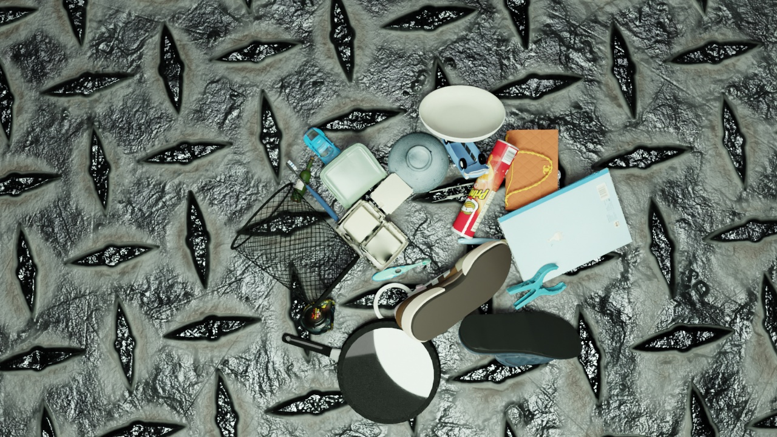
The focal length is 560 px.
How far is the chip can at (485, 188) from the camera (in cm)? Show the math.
Edges: (509, 143), (460, 236)
Actual size across the view: about 22.4 cm
Size in pixels = sqrt((509 - 460)^2 + (236 - 143)^2) = 105 px
Distance from the camera = focal length * actual size / size in pixels = 560 * 22.4 / 105 = 119.5 cm
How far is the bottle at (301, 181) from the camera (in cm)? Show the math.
Edges: (311, 156), (295, 201)
Actual size across the view: about 10.6 cm
Size in pixels = sqrt((311 - 295)^2 + (201 - 156)^2) = 48 px
Distance from the camera = focal length * actual size / size in pixels = 560 * 10.6 / 48 = 123.7 cm
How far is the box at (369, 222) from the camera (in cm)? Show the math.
Edges: (412, 189), (355, 250)
Actual size across the view: about 18.1 cm
Size in pixels = sqrt((412 - 355)^2 + (250 - 189)^2) = 83 px
Distance from the camera = focal length * actual size / size in pixels = 560 * 18.1 / 83 = 122.1 cm
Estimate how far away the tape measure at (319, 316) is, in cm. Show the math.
Edges: (322, 301), (321, 333)
Actual size across the view: about 7.0 cm
Size in pixels = sqrt((322 - 321)^2 + (333 - 301)^2) = 32 px
Distance from the camera = focal length * actual size / size in pixels = 560 * 7.0 / 32 = 122.5 cm
